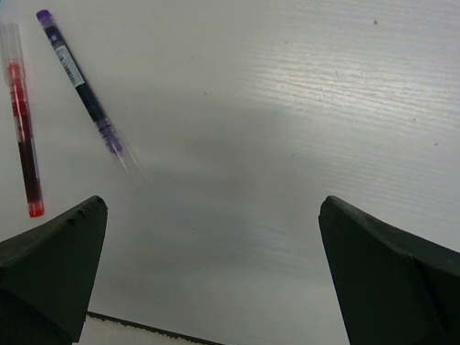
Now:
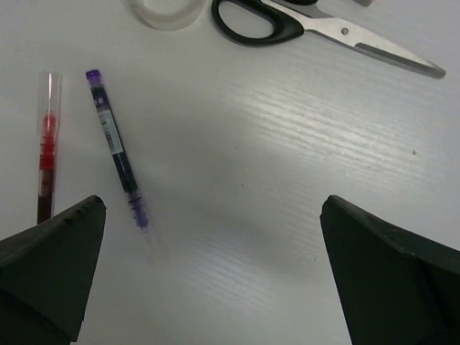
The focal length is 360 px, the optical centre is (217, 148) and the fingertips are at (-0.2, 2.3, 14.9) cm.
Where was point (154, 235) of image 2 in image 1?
[129, 158]
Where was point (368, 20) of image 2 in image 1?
out of view
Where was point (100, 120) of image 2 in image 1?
[58, 57]
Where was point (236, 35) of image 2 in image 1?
out of view
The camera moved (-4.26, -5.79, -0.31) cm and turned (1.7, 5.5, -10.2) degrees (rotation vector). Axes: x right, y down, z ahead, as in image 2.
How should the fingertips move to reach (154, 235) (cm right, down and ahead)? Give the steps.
Match in image 1: (129, 158)
Lens distortion: small
With the camera's turn undone = (129, 158) rotated by (-1.7, -5.5, 10.2) degrees = (90, 150)
Disparity in y = 150 - 235 = -85 px
Pixels from centre = 150 - 148 = 2 px
Depth = (focal length × move down - pixels from centre × move ahead) / disparity = (360 × (-5.79) - 2 × (-0.31)) / (-85) = (-2084.4 - (-0.62)) / (-85) = -2083.78 / (-85) = 24.5 cm
Right of the camera = (x - centre x) × depth / focal length = (154 - 217) × 24.5 / 360 = -4.3 cm
Down from the camera = (y - centre y) × depth / focal length = (235 - 148) × 24.5 / 360 = 5.9 cm
From the fingertips = (right, down, depth) - fingertips = (-4.3, 5.9, 24.5) - (-0.2, 2.3, 14.9) = (-4.1, 3.6, 9.6) cm
If I closed now, would that point be between the fingertips? no
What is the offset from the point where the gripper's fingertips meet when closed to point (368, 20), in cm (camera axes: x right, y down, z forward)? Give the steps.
Match in image 1: out of view, so can't triangulate
Estimated depth ≈ 23.1 cm
Right of the camera = (x - centre x) × depth / focal length = (368 - 217) × 23.1 / 360 = 9.7 cm
Down from the camera = (y - centre y) × depth / focal length = (20 - 148) × 23.1 / 360 = -8.2 cm
From the fingertips = (right, down, depth) - fingertips = (9.7, -8.2, 23.1) - (-0.2, 2.3, 14.9) = (9.9, -10.5, 8.2) cm
If I closed now, would that point be between the fingertips? no
